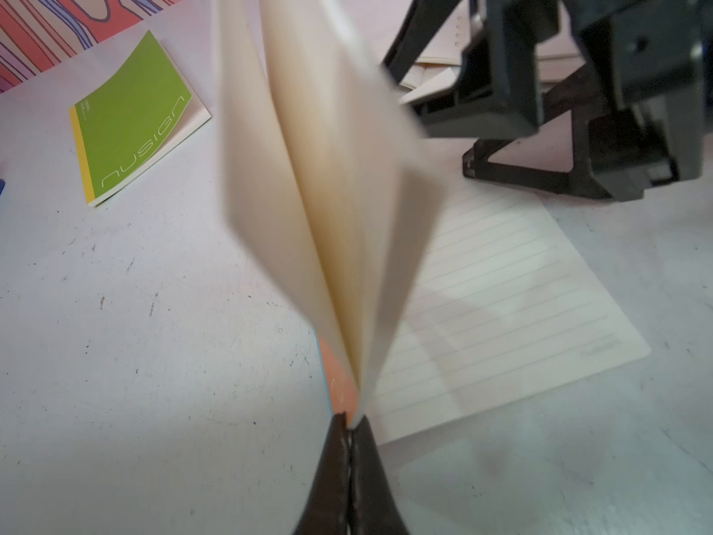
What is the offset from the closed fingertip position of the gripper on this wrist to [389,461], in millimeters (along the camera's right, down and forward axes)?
(19, 41, 55)

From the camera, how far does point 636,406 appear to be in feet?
0.450

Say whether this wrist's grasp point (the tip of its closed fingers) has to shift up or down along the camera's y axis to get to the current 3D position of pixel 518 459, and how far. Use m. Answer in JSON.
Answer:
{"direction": "down", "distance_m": 0.032}

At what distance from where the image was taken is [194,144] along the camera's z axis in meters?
0.289

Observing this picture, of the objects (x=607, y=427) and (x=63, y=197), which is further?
(x=63, y=197)

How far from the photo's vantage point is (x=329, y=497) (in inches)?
2.52

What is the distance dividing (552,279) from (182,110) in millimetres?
348

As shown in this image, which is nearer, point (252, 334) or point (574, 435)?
point (574, 435)

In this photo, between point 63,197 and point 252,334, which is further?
point 63,197

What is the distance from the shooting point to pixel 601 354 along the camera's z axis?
0.147 metres

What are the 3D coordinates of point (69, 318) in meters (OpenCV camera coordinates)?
(-0.241, 0.040, 0.243)

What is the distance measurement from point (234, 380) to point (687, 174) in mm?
236

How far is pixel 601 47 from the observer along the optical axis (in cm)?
7.7

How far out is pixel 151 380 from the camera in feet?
0.662

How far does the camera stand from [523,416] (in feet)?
0.476

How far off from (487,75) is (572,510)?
0.527 feet

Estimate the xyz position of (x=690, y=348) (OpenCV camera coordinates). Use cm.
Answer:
(14.9, 3.4, 14.0)

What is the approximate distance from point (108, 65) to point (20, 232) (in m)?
0.263

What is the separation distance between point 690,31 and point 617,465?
0.481ft

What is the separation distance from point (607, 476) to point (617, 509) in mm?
10

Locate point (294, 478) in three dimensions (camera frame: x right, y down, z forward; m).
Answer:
(-0.033, 0.104, 0.159)

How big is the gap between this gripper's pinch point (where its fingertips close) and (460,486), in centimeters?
8.2

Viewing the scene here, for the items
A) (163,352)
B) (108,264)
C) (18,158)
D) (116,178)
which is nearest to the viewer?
(163,352)

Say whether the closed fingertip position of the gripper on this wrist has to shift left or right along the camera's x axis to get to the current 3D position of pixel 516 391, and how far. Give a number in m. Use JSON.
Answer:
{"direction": "right", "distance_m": 0.081}

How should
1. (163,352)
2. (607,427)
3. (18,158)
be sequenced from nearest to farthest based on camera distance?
(607,427) < (163,352) < (18,158)

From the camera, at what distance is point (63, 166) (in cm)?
33.7

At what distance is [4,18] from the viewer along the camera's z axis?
1.480 ft
